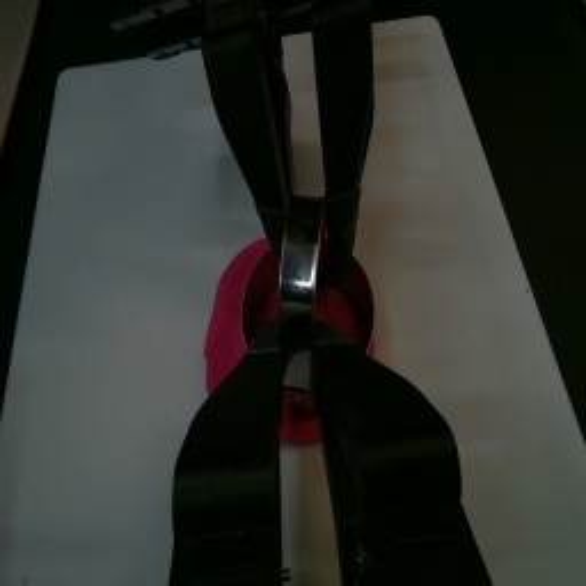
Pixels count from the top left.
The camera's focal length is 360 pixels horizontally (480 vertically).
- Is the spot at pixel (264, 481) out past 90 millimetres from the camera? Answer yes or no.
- no
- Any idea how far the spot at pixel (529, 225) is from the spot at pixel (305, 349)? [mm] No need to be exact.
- Looks like 124 millimetres.
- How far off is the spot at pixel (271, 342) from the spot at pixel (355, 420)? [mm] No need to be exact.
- Just about 43 millimetres.
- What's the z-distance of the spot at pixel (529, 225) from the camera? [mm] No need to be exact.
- Roughly 167 millimetres from the viewpoint.
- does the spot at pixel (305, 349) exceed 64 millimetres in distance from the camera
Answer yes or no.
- yes
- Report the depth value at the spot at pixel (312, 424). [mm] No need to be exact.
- About 146 millimetres.
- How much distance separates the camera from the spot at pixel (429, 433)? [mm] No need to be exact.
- I'd say 75 millimetres.
